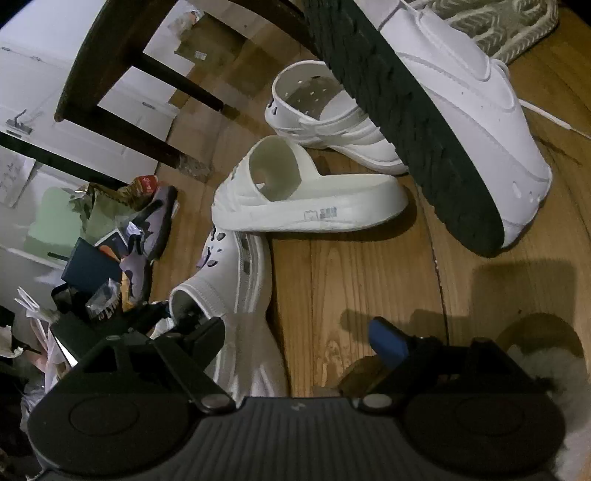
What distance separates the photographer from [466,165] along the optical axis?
12.3 centimetres

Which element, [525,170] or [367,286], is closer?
[525,170]

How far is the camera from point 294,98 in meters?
0.310

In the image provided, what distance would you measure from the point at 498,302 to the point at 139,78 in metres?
2.134

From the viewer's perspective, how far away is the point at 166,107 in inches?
63.40

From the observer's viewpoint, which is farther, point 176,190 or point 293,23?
point 176,190

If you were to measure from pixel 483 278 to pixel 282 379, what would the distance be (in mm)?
210

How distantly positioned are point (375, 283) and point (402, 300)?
0.031 meters

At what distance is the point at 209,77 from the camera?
1.326 meters

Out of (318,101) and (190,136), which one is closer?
(318,101)

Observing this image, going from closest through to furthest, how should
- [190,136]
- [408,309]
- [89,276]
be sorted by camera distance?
[408,309], [89,276], [190,136]

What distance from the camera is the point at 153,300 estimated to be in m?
0.713

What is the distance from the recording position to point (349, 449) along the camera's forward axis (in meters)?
0.041

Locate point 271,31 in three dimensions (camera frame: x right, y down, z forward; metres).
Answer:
(-0.104, -0.908, 0.843)

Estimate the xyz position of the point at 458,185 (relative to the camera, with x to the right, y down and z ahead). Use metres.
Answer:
(0.093, -0.041, 0.136)

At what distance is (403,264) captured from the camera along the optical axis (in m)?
0.216

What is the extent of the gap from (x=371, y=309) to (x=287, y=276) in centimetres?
11.8

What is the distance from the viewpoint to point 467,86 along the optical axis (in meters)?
0.105

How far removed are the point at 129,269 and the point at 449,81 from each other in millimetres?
909

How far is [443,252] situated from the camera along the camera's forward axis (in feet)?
0.635

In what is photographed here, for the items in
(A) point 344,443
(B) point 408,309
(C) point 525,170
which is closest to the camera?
(A) point 344,443

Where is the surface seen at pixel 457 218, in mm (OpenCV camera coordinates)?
(107, -25, 161)

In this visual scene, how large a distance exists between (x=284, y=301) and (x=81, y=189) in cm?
105.1
